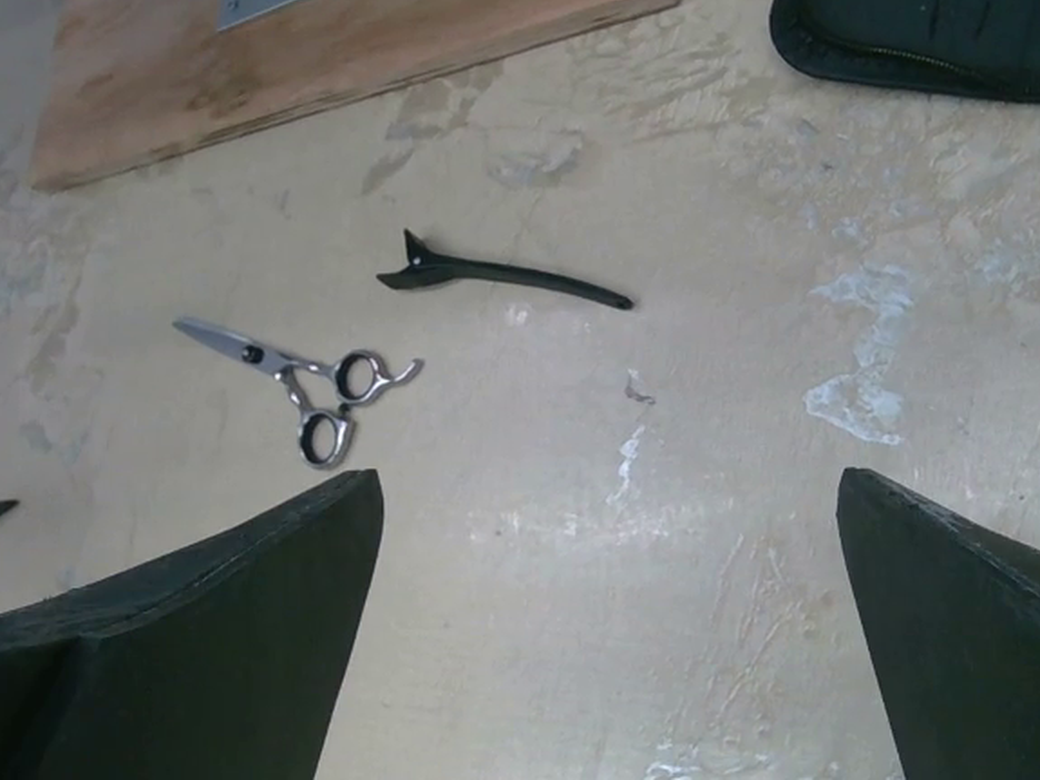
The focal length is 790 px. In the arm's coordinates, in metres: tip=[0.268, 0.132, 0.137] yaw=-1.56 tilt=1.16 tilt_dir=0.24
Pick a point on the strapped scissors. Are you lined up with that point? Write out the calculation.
Strapped scissors: at (225, 341)
Going straight down, the gripper lands at: (786, 536)
Offset right in the picture ≈ -0.273 m
Offset up in the picture ≈ 0.102 m
Picture right, in the arm's axes = (cos(yaw), sin(yaw)) = (cos(-1.56), sin(-1.56)) = (0.011, -1.000)
Picture up, in the arm's axes = (-sin(yaw), cos(yaw)) = (1.000, 0.011)
Move = offset right * picture right + offset up * picture up = -0.273 * (0.011, -1.000) + 0.102 * (1.000, 0.011) = (0.099, 0.274) m
New position = tip + move = (0.268, 0.132) + (0.099, 0.274) = (0.367, 0.406) m
Length of the move = sqrt(0.099^2 + 0.274^2) = 0.291 m
Lined up (within 0.02 m)? 0.291 >= 0.02, so no
